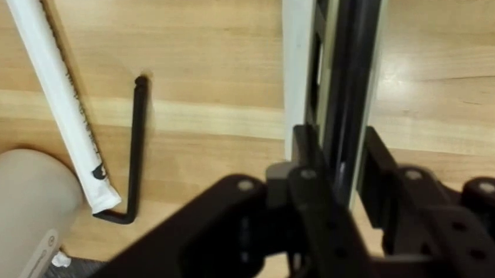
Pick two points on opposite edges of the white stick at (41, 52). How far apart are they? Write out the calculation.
Real span ≈ 2.0 cm
Opposite edges: (29, 57), (57, 46)
Span in the image = √((57 - 29)² + (57 - 46)²) = 30 px
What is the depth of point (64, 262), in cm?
45.5
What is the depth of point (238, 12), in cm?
26.4
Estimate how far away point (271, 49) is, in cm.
27.4
